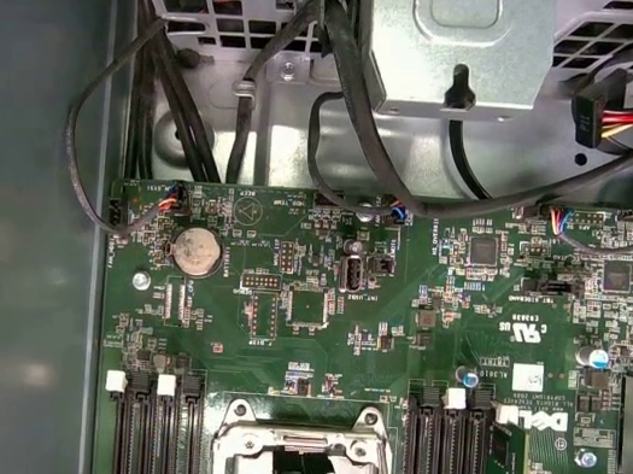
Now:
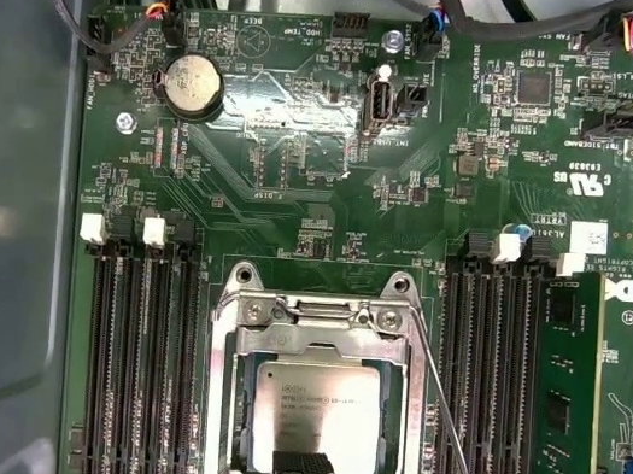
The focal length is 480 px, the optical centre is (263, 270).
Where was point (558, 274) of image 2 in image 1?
[497, 420]
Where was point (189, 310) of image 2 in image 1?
[195, 438]
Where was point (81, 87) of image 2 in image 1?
[103, 248]
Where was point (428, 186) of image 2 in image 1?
[394, 335]
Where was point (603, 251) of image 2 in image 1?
[540, 389]
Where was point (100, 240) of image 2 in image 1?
[121, 390]
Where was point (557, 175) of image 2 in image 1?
[502, 325]
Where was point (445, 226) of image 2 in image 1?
[408, 368]
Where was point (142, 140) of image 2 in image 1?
[155, 295]
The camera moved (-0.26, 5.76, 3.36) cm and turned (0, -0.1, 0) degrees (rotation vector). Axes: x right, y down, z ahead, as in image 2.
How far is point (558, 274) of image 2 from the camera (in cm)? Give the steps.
Same point in image 1: (497, 420)
Lens distortion: small
Without the rotation = (497, 420) rotated by (0, 0.1, 0) degrees = (498, 420)
Shift in y = 420 - 274 = 146 px
Pixels from centre = 420 - 270 = 150 px
Depth = (focal length · move down - pixels from centre · move ahead) / shift = (480 · 5.76 - 150 · 3.36) / 146 = (2764.8 - 504) / 146 = 2260.8 / 146 = 15.5 cm
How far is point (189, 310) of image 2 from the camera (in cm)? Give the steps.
Same point in image 1: (195, 438)
Lens distortion: small
Without the rotation = (195, 438) rotated by (0, 0.1, 0) degrees = (196, 438)
Shift in y = 438 - 310 = 128 px
Pixels from centre = 438 - 270 = 168 px
Depth = (focal length · move down - pixels from centre · move ahead) / shift = (480 · 5.76 - 168 · 3.36) / 128 = (2764.8 - 564.48) / 128 = 2200.32 / 128 = 17.2 cm
